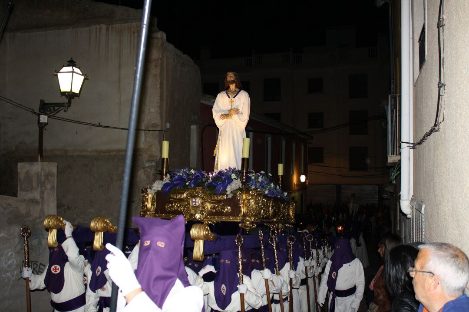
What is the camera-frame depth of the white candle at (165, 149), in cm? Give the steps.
Edges: (165, 140), (165, 158)
Physical size parallel to the image plane ≈ 26.6 cm
Size in pixels = 158 − 140 = 18 px
Focal length ≈ 430 px
Distance from the camera = focal length × physical size ÷ size in pixels = 430 × 26.6 ÷ 18 = 635.4 cm
